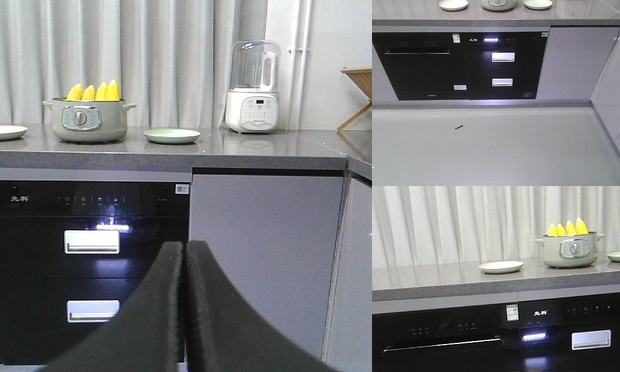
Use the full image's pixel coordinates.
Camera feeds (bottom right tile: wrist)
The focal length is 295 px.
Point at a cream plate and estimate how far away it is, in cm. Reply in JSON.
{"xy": [501, 267], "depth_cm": 132.8}
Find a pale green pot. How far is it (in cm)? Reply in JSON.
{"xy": [570, 251], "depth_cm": 118.7}
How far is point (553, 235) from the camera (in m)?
1.305
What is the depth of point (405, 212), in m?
1.593
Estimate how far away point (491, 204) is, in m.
1.607
